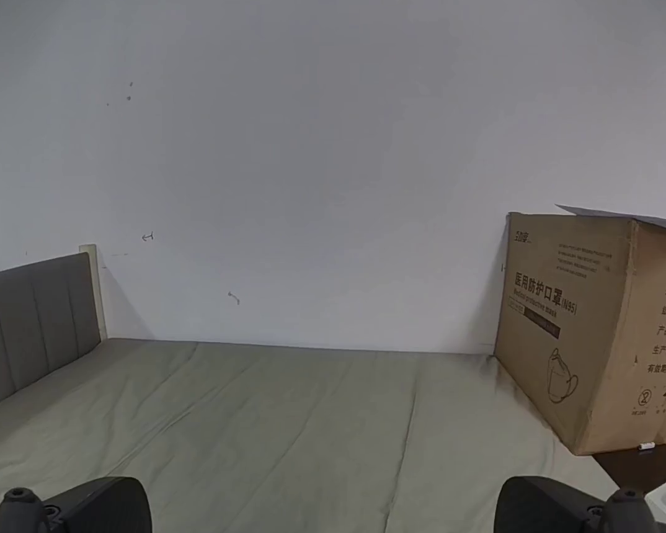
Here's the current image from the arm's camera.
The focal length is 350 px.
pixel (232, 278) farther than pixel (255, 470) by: 25.2 inches
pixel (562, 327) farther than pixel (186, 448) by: 5.4 inches
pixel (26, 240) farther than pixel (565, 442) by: 23.6 inches
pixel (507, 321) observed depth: 41.7 inches
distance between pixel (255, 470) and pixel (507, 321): 35.6 inches
